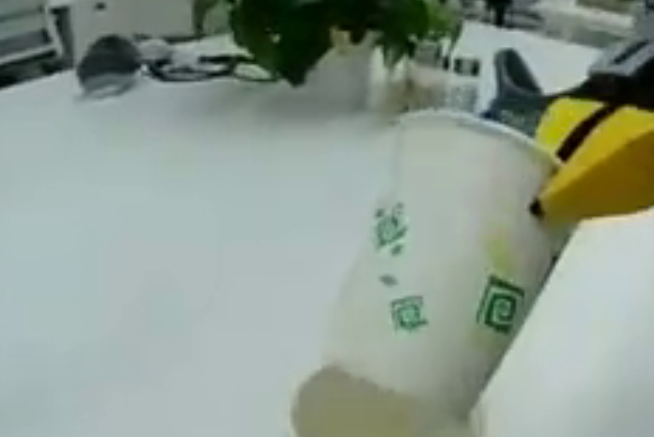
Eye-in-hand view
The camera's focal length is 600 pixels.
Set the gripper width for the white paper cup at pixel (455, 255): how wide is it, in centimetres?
5.7 cm

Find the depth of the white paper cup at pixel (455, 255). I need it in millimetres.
166 mm

